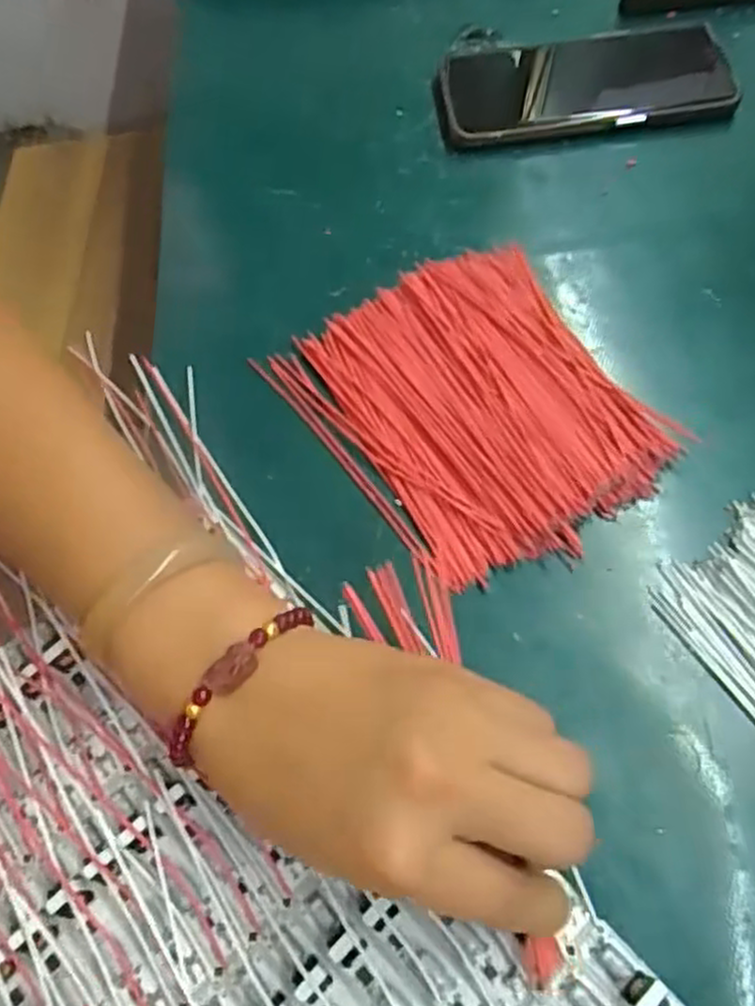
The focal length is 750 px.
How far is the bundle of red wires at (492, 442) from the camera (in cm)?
34.0
